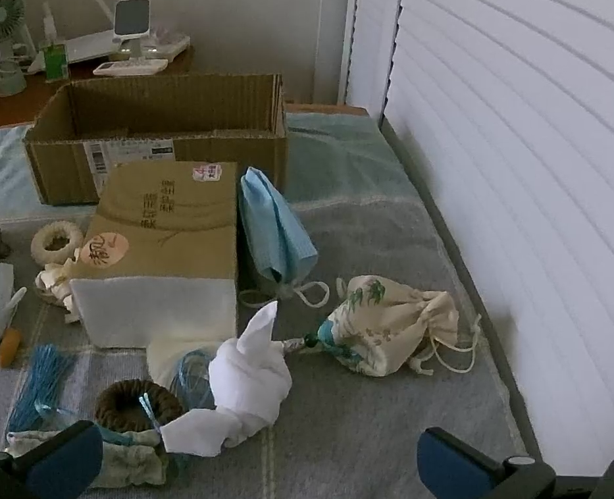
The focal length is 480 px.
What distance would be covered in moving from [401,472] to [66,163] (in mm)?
349

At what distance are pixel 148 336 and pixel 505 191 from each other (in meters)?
0.264

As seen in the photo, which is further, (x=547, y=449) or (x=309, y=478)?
(x=547, y=449)

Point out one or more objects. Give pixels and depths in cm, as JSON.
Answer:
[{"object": "tissue pack", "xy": [160, 259], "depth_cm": 27.1}, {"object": "white crumpled cloth", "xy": [249, 384], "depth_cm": 24.4}, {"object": "floral drawstring pouch", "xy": [391, 325], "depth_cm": 28.6}, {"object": "brown scrunchie", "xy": [134, 404], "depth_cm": 24.8}, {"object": "small flat floral pouch", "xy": [127, 457], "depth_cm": 20.5}]

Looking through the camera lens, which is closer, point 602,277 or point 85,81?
point 602,277

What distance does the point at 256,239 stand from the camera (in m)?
0.317

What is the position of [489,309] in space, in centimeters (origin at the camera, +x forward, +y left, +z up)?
(35.5, -13.9, -4.2)

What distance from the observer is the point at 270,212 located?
33.2cm

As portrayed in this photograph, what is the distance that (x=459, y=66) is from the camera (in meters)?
0.403

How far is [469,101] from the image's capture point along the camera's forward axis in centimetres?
39.2

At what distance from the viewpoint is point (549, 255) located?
282 millimetres

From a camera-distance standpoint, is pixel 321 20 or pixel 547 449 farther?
pixel 321 20

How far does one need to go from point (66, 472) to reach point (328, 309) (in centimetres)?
24.7

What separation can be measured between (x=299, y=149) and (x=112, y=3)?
743 mm

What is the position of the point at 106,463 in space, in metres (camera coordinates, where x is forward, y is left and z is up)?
(0.201, 0.093, -0.098)

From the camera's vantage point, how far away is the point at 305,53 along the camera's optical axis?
107.4cm

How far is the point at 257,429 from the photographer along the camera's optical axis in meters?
0.247

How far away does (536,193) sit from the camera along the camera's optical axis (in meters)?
0.297
